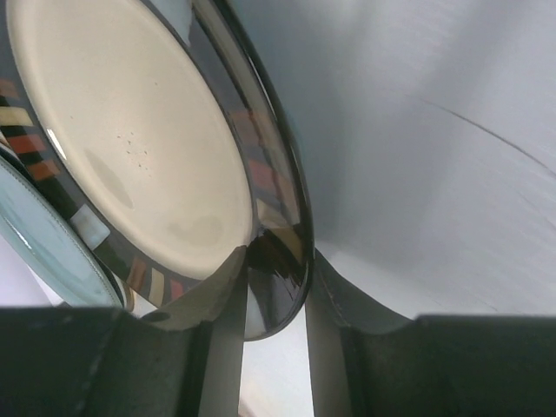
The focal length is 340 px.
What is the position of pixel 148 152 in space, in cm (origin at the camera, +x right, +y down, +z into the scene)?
(-5.9, -2.8, 15.4)

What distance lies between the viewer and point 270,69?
4.67 inches

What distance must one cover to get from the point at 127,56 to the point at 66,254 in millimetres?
287

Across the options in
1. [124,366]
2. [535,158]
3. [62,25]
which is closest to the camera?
[124,366]

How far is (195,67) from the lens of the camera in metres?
0.11

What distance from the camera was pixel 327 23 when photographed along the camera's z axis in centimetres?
9.9

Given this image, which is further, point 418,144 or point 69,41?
point 69,41

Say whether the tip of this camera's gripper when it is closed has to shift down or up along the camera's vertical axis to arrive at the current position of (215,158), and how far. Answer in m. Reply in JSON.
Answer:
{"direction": "up", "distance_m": 0.038}

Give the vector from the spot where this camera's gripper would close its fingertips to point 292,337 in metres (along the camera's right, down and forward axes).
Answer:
(0.010, 0.066, 0.078)

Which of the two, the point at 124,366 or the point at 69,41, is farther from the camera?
the point at 69,41

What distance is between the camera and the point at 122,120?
0.15m

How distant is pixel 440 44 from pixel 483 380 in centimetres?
8.5

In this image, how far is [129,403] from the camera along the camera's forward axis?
3.7 cm

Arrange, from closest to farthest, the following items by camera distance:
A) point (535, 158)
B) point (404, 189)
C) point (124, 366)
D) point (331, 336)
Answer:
point (124, 366)
point (331, 336)
point (535, 158)
point (404, 189)

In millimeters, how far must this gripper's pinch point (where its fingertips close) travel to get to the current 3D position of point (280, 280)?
21

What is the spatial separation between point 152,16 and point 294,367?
237 millimetres

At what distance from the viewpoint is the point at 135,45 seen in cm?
12.0

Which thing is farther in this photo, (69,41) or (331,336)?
(69,41)

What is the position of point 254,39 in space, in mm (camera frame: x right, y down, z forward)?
(-8, -59, 115)

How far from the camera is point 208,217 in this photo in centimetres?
15.4

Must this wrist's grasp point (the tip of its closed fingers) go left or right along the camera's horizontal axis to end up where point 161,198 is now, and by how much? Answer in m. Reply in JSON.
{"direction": "left", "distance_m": 0.058}

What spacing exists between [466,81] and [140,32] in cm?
10.4

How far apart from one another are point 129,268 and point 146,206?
0.200 feet

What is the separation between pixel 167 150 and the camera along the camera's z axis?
0.478ft

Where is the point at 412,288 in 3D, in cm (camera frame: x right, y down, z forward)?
(5.6, 3.2, 14.1)

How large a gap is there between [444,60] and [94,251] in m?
0.24

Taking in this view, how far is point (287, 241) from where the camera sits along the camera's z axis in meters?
0.12
